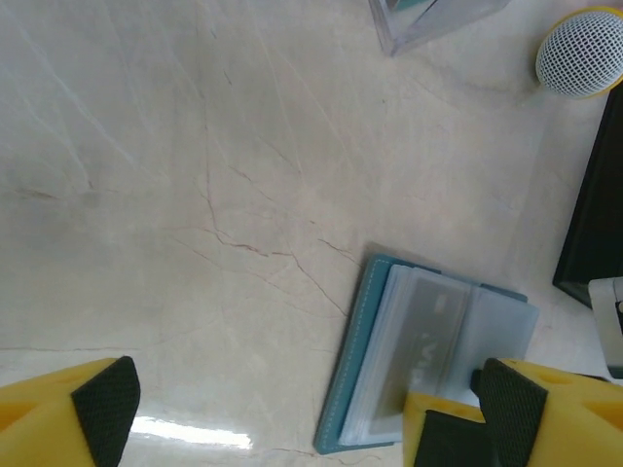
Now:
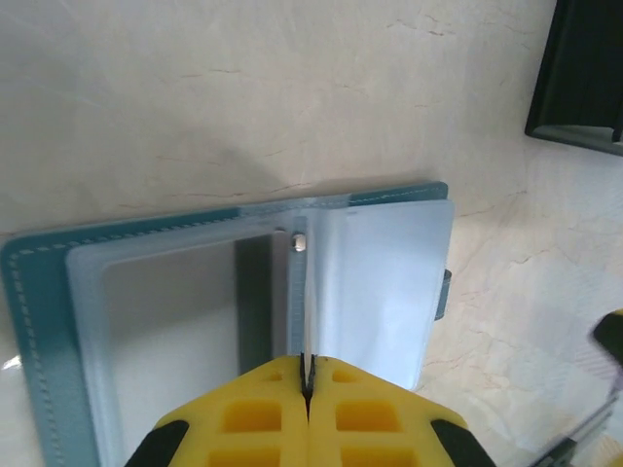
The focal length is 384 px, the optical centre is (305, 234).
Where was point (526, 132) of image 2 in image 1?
[553, 283]
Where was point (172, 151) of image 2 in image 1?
[391, 228]
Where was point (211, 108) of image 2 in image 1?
[411, 213]
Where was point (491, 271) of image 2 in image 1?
hidden
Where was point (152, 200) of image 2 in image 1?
[376, 248]
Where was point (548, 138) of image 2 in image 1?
[568, 292]
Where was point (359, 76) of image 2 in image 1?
[471, 218]
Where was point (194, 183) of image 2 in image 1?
[393, 247]
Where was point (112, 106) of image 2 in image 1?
[379, 200]
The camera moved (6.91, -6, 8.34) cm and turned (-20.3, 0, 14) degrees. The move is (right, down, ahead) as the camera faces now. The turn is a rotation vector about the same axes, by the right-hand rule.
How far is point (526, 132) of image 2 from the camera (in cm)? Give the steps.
Same point in image 1: (553, 283)
Lens distortion: small
With the camera's turn undone = (553, 283) rotated by (20.3, 0, -14) degrees = (552, 81)
Parallax in y = 81 − 132 = -51 px
Pixels from centre = 81 − 234 = -153 px
Depth = (focal length × move down − pixels from centre × move ahead) / parallax = (384 × (-6) − (-153) × 8.34) / (-51) = (-2304 − (-1276.02)) / (-51) = -1027.98 / (-51) = 20.2 cm
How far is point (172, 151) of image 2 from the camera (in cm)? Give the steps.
Same point in image 1: (391, 228)
Lens distortion: small
With the camera's turn undone = (391, 228) rotated by (20.3, 0, -14) degrees = (376, 63)
Parallax in x = 376 − 172 = 204 px
Pixels from centre = 376 − 305 = 71 px
Depth = (focal length × move right − pixels from centre × move ahead) / parallax = (384 × 6.91 − 71 × 8.34) / 204 = (2653.44 − 592.14) / 204 = 2061.3 / 204 = 10.1 cm
